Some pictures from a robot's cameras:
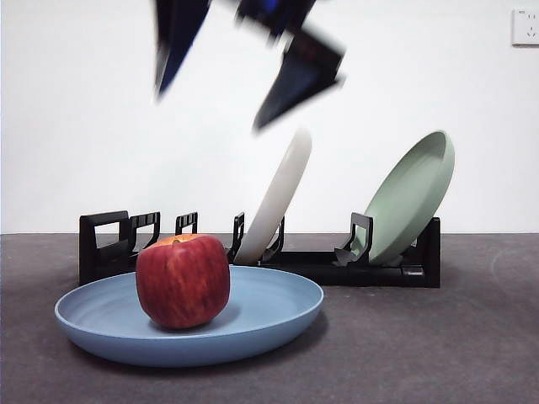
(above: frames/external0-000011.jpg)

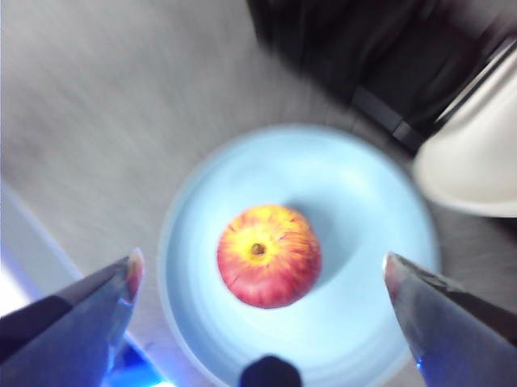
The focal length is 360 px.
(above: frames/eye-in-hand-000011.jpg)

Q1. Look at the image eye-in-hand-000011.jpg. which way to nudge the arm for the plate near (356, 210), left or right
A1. Right for the plate near (356, 210).

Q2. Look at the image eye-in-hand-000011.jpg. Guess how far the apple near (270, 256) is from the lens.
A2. Roughly 22.2 cm.

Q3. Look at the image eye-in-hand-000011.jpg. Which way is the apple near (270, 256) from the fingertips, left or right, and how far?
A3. Roughly 0.4 cm to the right.

